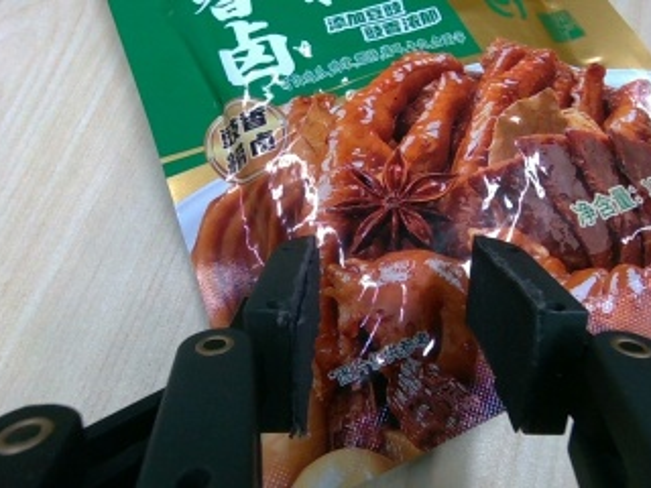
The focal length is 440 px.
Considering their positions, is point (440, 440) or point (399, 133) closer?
point (440, 440)

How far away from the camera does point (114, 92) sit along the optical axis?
14.5 centimetres

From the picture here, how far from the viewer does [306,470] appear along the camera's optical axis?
0.320 ft

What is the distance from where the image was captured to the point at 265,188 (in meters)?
0.120

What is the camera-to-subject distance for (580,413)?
0.214 ft

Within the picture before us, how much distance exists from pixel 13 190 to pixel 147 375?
69mm

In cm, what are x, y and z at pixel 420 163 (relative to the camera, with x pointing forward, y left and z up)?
(12.0, -2.6, 2.2)

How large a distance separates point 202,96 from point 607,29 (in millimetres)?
139

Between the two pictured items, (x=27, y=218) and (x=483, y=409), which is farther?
(x=27, y=218)

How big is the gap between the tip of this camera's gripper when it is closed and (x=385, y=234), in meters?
0.010

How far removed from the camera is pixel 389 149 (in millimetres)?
122

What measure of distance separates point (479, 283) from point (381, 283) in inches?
1.07

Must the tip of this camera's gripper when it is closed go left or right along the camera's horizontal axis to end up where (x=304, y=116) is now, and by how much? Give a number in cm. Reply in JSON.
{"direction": "left", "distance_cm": 2.3}

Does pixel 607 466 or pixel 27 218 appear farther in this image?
pixel 27 218

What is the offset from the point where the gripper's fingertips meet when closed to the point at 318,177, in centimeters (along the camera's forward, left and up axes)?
(0.7, 1.9, 2.5)

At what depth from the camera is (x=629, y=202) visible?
0.117 m

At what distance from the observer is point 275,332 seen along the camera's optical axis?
67 mm

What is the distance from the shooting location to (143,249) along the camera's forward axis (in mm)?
126

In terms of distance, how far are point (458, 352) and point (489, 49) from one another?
0.095 meters

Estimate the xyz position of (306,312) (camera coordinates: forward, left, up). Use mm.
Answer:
(78, 3, -12)

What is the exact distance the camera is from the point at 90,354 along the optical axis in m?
0.115

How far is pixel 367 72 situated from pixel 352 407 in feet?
0.311

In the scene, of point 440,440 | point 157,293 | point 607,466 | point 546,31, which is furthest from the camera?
point 546,31

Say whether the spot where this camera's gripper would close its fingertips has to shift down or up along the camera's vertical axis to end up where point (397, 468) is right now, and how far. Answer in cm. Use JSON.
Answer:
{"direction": "down", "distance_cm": 4.6}

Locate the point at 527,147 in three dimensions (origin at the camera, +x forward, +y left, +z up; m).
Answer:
(0.121, -0.057, 0.027)

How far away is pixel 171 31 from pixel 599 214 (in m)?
0.138

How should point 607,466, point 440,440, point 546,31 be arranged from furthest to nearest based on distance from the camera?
point 546,31
point 440,440
point 607,466
